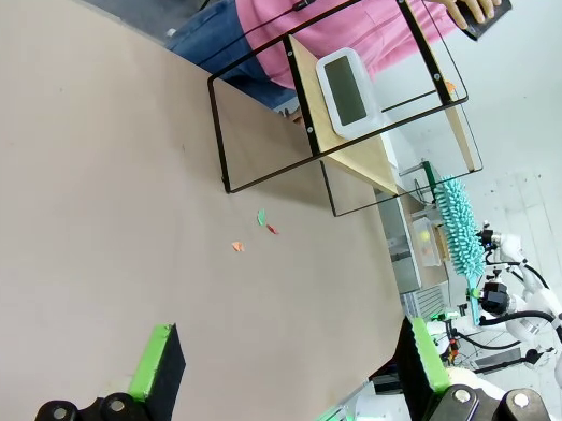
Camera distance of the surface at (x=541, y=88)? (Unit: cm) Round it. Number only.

332

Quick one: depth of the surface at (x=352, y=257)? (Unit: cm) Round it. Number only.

93

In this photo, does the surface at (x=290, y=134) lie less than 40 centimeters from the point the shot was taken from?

nope

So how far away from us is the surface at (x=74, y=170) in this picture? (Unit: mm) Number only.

340

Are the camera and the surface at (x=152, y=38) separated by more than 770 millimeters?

yep

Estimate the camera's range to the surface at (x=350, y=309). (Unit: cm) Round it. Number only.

82

